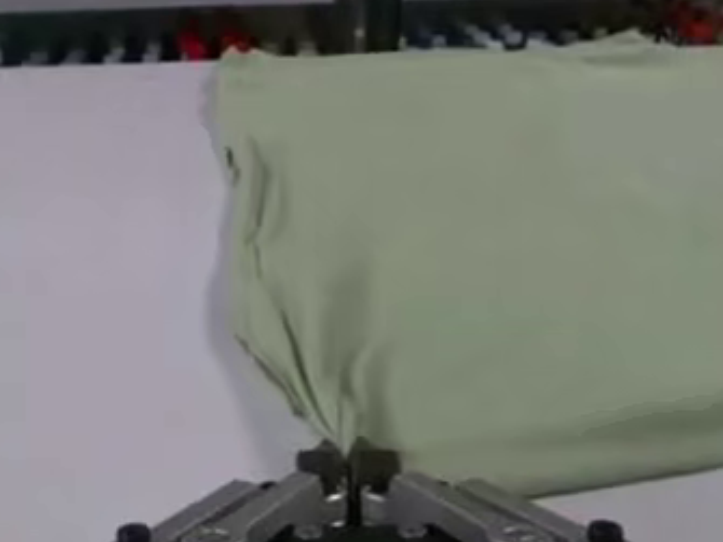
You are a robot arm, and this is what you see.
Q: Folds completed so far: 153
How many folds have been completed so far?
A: 153 folds
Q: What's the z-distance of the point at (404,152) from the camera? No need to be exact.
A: around 45 centimeters
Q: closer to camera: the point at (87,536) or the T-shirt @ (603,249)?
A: the point at (87,536)
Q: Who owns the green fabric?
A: Can't tell from the photo.
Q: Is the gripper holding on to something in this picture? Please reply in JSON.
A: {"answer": "yes"}
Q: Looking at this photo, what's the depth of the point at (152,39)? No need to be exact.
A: around 140 centimeters
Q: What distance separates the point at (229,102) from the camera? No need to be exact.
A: around 50 centimeters
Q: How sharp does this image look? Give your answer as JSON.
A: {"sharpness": "soft and blurry"}
